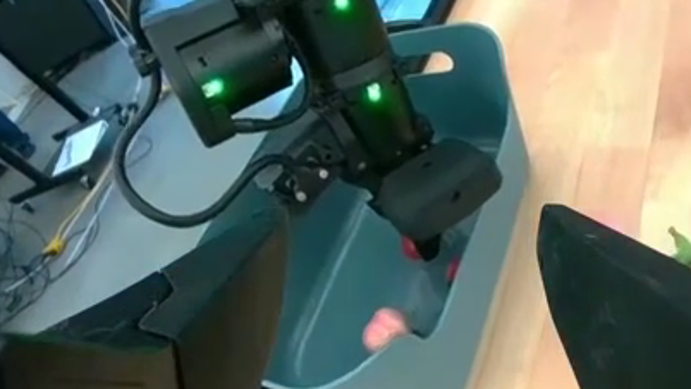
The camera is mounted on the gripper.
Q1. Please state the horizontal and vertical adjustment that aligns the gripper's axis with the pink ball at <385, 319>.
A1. Move the gripper 0.3 cm right and 19.2 cm down.

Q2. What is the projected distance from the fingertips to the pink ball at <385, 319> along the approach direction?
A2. Something like 21.8 cm.

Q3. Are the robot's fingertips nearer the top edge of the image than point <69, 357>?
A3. Yes.

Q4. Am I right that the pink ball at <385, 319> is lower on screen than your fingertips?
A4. Yes.

